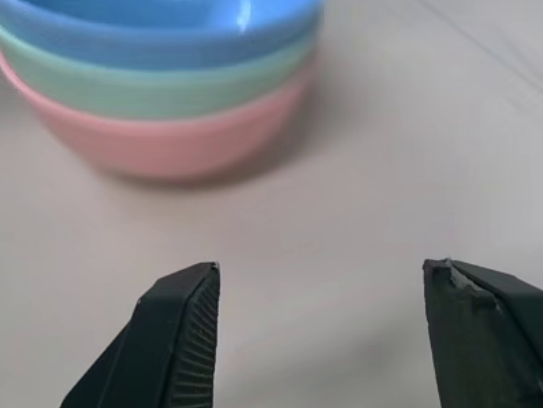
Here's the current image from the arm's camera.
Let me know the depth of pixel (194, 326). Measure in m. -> About 0.076 meters.
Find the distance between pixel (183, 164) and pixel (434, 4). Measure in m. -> About 0.249 meters.
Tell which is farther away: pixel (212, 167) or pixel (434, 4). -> Pixel (434, 4).
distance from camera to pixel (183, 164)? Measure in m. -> About 0.213 meters.
